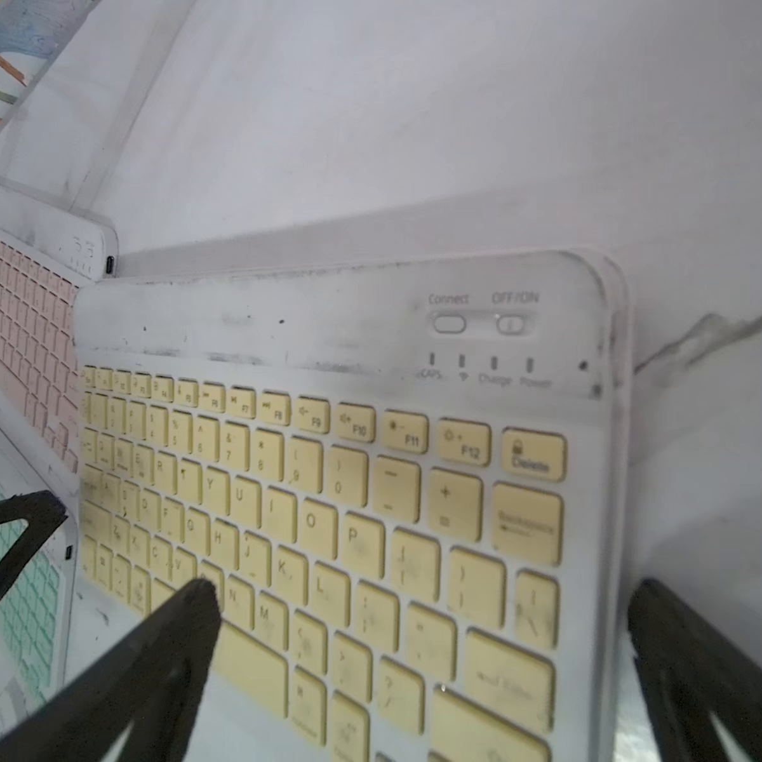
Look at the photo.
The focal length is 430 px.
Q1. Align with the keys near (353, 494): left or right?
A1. left

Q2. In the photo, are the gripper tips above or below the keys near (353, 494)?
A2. below

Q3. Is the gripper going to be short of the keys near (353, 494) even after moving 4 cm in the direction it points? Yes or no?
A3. no

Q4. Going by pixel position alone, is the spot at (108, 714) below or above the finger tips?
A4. below

